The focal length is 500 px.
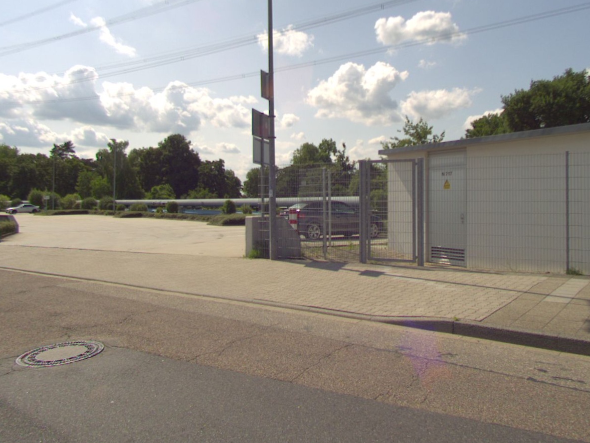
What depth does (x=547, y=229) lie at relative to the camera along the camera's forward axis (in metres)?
9.87

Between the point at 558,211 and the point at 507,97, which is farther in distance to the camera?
the point at 507,97

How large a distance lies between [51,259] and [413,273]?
28.4ft

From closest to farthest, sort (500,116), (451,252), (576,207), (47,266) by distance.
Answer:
(576,207)
(47,266)
(451,252)
(500,116)

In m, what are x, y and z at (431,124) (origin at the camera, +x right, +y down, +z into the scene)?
(11.85, -8.19, 42.95)

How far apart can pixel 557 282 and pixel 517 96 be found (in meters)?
57.3

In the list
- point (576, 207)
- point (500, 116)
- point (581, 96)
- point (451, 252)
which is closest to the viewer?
point (576, 207)

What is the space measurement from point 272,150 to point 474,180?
4.62 m

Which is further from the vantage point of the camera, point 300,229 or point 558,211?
point 300,229

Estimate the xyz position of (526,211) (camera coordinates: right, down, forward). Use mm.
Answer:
(4736, -206, 10231)

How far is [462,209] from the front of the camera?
1165cm

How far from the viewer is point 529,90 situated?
5751 centimetres

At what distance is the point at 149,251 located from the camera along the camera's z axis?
12793 mm

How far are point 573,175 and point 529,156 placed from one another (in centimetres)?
98

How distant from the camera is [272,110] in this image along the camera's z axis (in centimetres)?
1097

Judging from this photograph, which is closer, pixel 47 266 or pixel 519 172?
pixel 519 172

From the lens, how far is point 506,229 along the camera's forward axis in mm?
10664

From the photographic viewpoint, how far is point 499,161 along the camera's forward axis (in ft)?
35.2

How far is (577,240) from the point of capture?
936 cm

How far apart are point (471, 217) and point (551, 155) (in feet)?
7.41

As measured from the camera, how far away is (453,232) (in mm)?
11914

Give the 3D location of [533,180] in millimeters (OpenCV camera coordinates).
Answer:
(4823, -810, 10101)

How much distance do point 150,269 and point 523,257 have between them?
24.9ft
